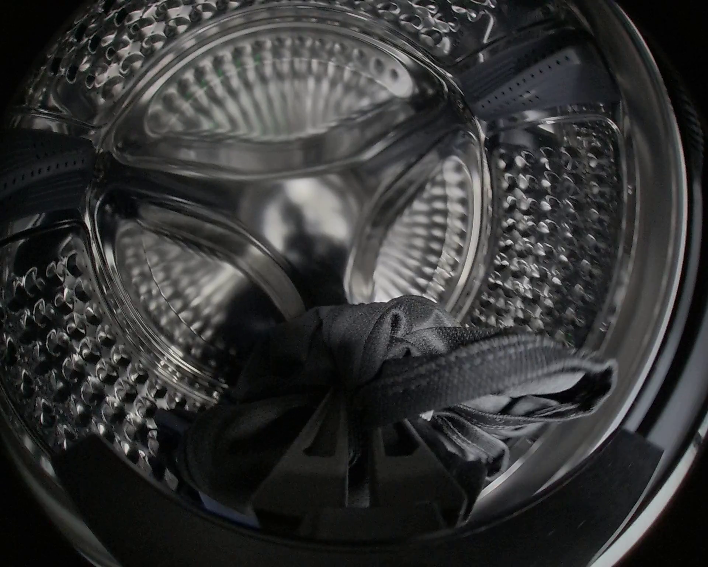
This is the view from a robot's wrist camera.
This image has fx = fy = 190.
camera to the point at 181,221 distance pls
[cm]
around 12.4 cm

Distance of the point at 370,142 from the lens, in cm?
around 14.6 cm

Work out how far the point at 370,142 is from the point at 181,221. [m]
around 0.177 m

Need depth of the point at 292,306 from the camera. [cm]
around 17.2 cm

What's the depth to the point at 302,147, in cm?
around 13.2 cm

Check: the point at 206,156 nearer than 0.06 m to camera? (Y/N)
N

